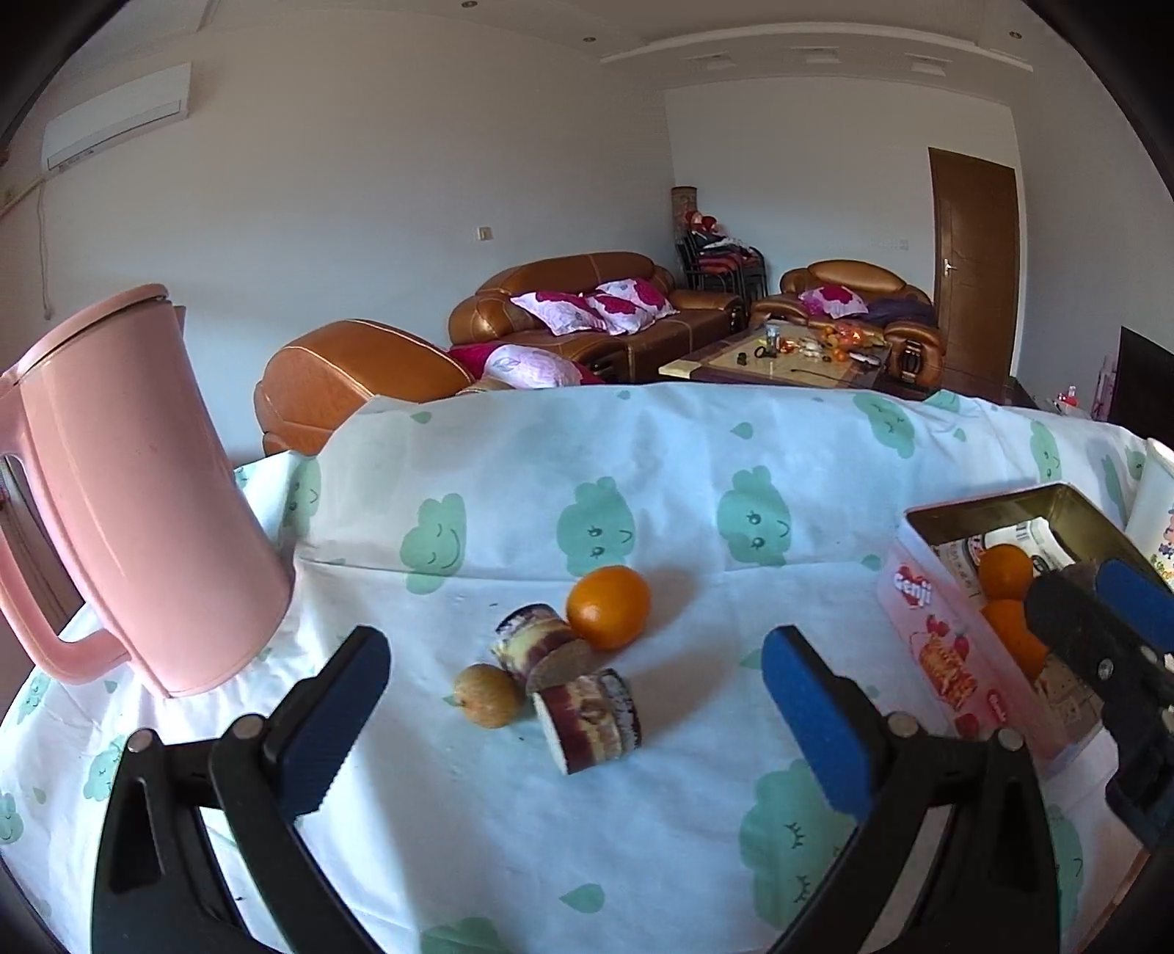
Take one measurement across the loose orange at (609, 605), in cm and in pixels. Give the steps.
True span ≈ 3.6 cm
Edges: (582, 578), (640, 636)
Apparent span = √((640 - 582)² + (636 - 578)²) = 82 px
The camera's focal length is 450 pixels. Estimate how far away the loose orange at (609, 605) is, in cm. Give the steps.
Depth = focal length × true span / apparent span = 450 × 3.6 / 82 = 19.8 cm
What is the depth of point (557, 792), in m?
0.139
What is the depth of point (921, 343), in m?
2.287
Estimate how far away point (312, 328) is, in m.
1.812
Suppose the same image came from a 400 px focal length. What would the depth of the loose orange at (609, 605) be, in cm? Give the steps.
Depth = focal length × true span / apparent span = 400 × 3.6 / 82 = 17.6 cm
